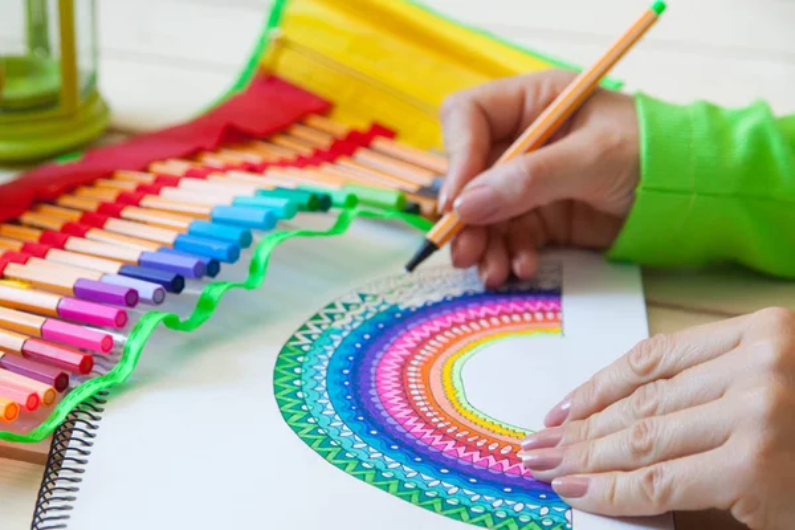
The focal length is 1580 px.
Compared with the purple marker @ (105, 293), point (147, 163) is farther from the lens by 6.1 in.
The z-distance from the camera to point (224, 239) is 31.8 in.
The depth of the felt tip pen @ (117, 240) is 31.8 in.
